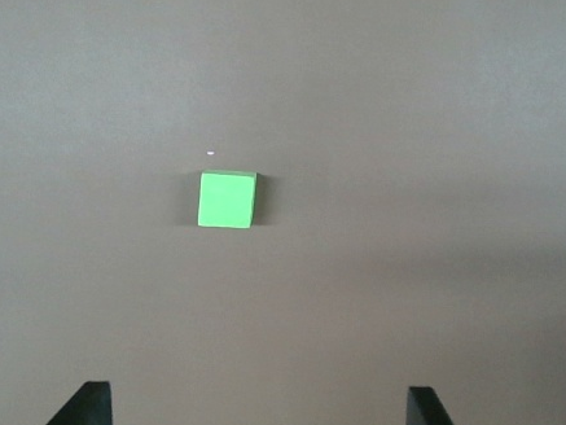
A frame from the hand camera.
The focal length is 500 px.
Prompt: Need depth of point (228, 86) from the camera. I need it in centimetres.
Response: About 60.7cm

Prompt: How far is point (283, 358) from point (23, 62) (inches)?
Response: About 19.2in

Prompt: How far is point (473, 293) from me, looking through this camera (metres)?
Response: About 0.649m

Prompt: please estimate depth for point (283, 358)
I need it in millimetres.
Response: About 662mm

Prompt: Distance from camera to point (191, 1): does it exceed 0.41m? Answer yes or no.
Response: Yes

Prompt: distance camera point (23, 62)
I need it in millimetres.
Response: About 603mm

